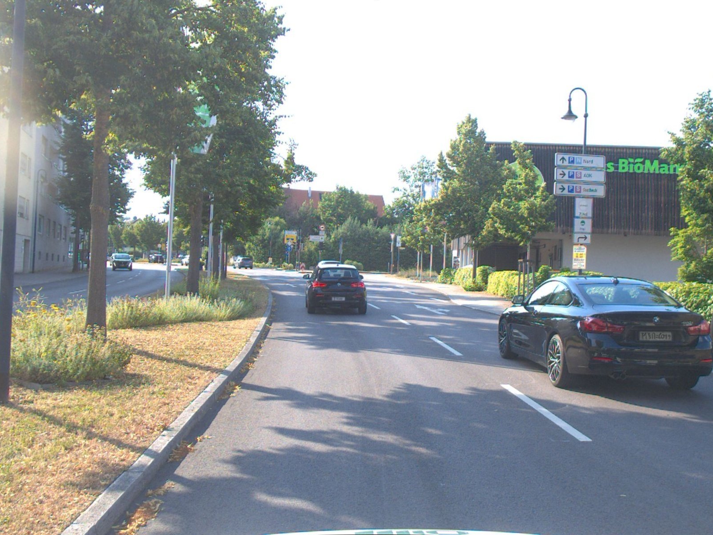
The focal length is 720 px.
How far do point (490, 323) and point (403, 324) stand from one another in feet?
8.65

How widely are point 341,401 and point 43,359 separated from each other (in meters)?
3.48

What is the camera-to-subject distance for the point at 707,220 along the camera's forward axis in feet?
43.6

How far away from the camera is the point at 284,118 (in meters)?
23.0

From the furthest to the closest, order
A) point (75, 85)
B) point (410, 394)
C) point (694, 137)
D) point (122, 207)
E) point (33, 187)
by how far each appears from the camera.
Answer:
point (122, 207)
point (33, 187)
point (694, 137)
point (75, 85)
point (410, 394)

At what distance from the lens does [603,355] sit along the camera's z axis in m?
8.06

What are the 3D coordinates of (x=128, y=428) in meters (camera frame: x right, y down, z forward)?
(-1.93, 1.30, 6.16)

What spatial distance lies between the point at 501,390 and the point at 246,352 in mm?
4368

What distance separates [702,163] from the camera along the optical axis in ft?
43.4

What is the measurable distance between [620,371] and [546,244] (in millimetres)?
49975

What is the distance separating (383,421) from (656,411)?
3.00 m

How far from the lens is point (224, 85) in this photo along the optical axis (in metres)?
11.9

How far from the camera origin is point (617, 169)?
45.7 metres

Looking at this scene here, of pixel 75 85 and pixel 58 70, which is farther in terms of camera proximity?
pixel 58 70

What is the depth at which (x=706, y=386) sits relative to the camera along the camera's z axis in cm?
864

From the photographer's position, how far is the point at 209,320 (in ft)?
56.4

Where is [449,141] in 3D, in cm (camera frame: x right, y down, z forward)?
(508, -658, 3914)

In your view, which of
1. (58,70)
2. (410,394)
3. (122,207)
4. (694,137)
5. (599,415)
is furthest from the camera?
(122,207)

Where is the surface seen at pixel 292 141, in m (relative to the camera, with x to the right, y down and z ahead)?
(-2.04, -3.89, 23.25)

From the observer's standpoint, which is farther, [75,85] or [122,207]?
[122,207]

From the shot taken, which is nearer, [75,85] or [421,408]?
[421,408]

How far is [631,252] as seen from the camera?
49516 mm

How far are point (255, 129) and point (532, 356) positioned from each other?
13902 millimetres
